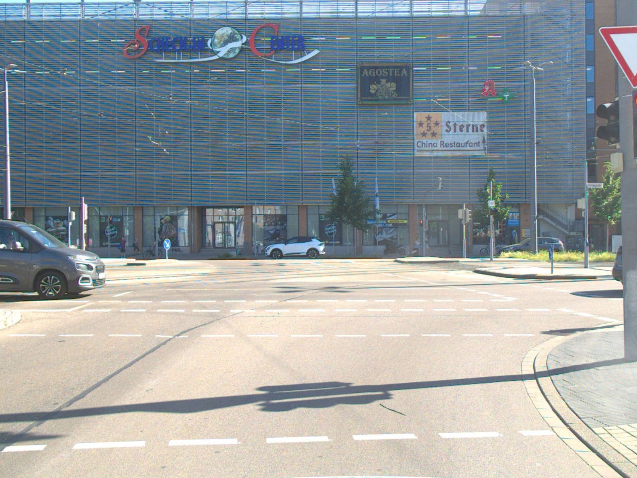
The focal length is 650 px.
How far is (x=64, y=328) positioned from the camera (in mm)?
10369

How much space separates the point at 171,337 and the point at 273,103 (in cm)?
6307

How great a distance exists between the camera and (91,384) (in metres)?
6.79

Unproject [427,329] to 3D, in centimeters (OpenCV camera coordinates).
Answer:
(181, 144, 1078)

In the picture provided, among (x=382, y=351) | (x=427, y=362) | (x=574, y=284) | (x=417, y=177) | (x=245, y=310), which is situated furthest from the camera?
(x=417, y=177)

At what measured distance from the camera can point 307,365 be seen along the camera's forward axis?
7.82 m

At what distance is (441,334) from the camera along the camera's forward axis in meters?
10.3

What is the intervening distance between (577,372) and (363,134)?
56.1m

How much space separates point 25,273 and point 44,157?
5361 centimetres

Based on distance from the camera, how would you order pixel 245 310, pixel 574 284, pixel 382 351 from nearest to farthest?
1. pixel 382 351
2. pixel 245 310
3. pixel 574 284

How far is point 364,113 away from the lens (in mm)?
62354

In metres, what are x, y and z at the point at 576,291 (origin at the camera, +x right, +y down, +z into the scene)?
(6.91, 1.35, 17.17)

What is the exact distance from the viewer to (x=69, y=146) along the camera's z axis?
63724 mm

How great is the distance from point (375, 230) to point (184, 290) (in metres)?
46.4

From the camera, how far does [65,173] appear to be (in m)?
63.6

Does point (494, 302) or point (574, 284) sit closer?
point (494, 302)

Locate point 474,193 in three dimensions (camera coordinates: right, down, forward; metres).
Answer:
(15.01, -4.14, 61.90)

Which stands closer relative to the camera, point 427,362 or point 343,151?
point 427,362

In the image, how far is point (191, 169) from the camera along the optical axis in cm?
6329

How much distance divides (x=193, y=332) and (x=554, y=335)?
5768 millimetres

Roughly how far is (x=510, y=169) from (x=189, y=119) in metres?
31.4

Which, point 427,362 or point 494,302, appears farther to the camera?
point 494,302

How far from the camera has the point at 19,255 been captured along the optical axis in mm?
14885
